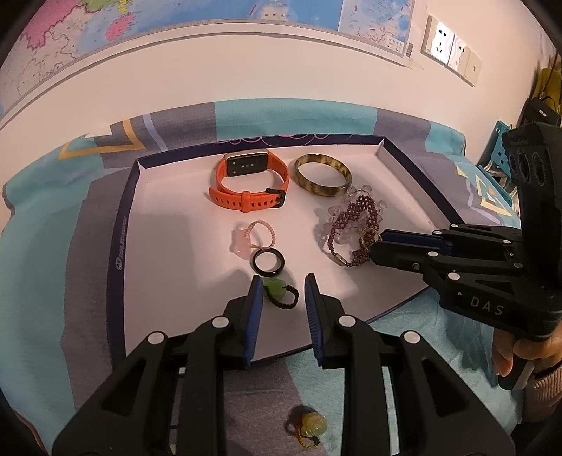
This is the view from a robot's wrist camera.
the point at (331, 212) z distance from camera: 0.184 metres
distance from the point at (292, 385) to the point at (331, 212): 0.139 metres
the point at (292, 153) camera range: 0.222 metres
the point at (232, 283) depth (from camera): 0.136 metres
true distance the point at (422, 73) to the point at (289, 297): 0.438 metres
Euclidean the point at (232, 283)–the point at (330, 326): 0.079 metres
